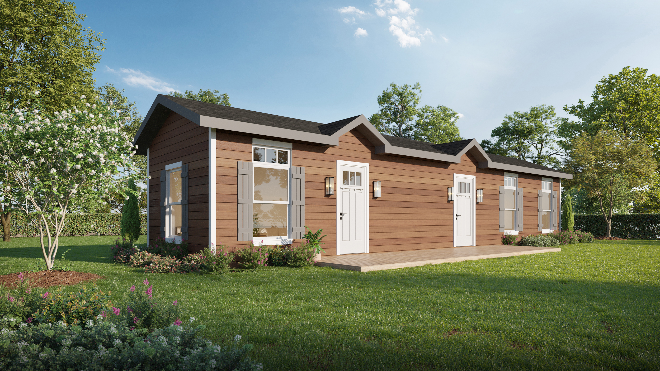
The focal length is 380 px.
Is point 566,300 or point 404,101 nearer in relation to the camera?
point 566,300

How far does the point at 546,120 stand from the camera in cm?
3177

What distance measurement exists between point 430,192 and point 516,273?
4.66 m

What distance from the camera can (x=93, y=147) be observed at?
641 centimetres

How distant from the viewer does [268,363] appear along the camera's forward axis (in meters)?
2.76

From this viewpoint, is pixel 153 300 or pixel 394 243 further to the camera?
pixel 394 243

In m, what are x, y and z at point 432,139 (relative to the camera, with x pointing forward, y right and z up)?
(29.34, 7.87, 3.56)

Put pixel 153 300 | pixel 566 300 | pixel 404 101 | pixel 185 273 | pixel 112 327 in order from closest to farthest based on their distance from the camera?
pixel 112 327 → pixel 153 300 → pixel 566 300 → pixel 185 273 → pixel 404 101

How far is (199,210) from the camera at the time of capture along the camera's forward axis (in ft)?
26.2

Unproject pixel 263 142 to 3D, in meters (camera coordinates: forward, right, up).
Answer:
(8.30, -1.44, 0.93)

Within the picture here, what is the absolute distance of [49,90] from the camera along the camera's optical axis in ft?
50.3

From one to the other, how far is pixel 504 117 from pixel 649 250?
72.3ft

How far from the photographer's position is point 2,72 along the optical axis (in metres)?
15.0

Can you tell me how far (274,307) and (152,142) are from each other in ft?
25.4

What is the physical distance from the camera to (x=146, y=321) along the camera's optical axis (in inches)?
112

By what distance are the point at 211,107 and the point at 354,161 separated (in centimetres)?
374

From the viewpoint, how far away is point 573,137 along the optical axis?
28594mm

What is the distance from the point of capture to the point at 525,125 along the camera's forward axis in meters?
31.4

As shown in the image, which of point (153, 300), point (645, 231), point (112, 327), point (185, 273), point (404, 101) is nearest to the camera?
point (112, 327)

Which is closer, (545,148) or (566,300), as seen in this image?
(566,300)

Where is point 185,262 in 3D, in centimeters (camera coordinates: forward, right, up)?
(745, -281, -151)

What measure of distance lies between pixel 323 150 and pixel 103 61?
14358 millimetres

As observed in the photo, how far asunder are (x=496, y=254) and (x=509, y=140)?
25.3 metres
